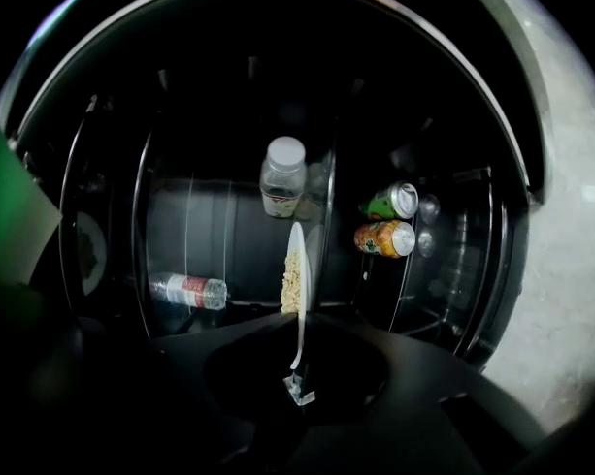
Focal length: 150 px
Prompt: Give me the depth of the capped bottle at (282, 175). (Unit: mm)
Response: about 160 mm

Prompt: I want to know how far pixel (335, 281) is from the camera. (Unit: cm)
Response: about 35.3 cm

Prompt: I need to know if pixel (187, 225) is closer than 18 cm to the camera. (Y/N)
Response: N

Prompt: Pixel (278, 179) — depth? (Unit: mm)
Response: about 168 mm

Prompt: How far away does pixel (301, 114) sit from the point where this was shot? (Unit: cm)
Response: about 11.5 cm

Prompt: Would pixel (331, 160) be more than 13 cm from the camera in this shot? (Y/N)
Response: N

